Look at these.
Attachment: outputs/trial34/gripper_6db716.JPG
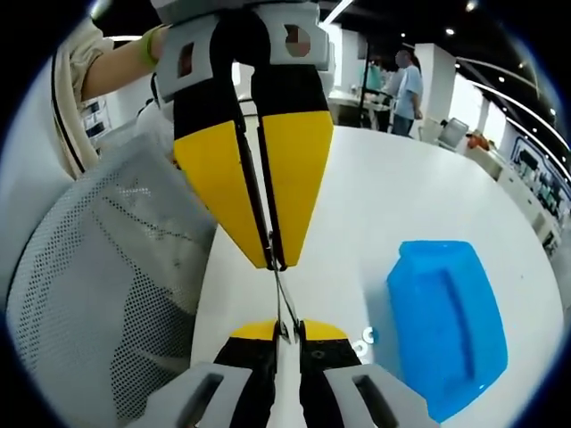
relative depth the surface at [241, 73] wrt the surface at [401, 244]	2907 mm
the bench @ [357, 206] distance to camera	271 mm
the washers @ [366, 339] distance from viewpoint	141 mm
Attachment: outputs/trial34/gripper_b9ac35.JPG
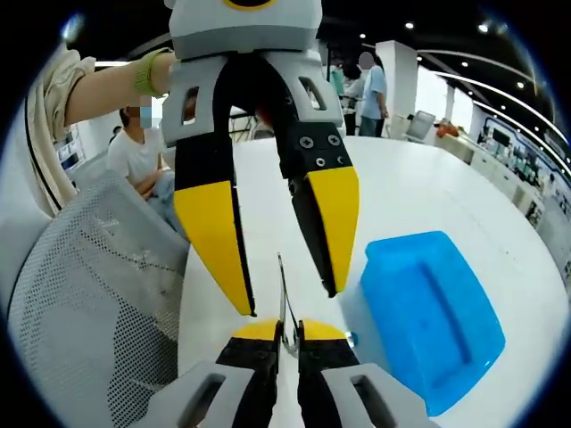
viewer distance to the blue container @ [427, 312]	151 mm
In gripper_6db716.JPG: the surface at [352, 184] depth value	315 mm
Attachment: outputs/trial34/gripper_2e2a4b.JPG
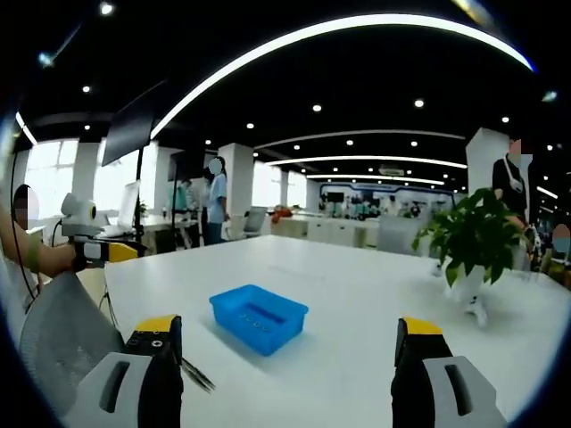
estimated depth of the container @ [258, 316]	374 mm
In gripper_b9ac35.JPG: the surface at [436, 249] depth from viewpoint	176 mm
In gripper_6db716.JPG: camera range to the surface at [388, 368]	118 mm
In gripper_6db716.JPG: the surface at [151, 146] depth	160 mm
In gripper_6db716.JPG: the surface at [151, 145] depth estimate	160 mm
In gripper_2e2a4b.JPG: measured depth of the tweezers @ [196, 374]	191 mm
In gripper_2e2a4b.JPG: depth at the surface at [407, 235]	1529 mm
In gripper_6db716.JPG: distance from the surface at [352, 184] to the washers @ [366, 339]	255 mm
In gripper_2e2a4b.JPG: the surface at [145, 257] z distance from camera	656 mm
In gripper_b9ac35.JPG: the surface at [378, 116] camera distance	1568 mm
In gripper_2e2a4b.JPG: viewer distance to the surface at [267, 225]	3455 mm
